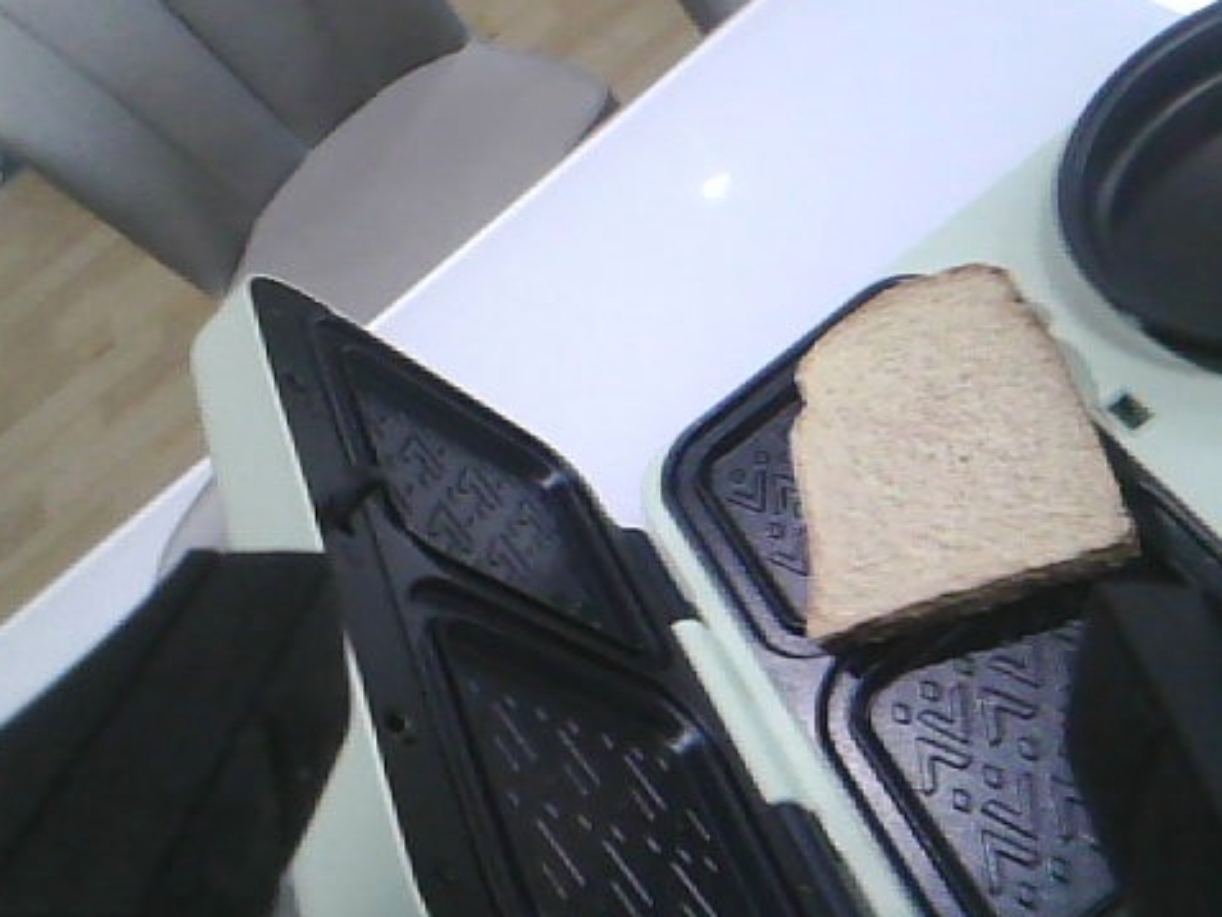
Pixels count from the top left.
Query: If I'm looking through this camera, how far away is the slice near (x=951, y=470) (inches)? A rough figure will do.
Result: 17 in
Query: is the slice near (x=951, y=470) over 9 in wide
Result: No
